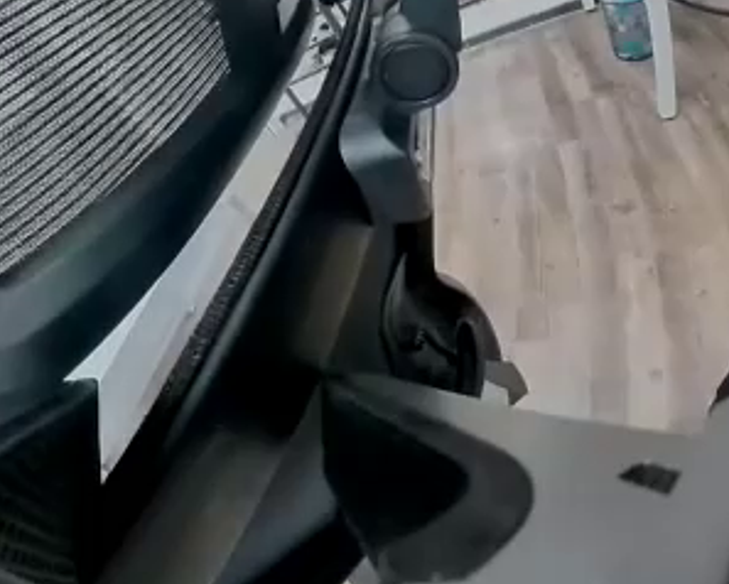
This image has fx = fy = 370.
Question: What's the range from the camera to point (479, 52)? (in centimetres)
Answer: around 173 cm

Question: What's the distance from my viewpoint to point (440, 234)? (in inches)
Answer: around 51 in

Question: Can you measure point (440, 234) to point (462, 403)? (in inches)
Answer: around 49 in

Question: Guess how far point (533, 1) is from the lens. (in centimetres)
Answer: around 163 cm

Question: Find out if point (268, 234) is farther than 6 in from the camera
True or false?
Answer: false

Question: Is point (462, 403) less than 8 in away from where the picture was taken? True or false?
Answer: true

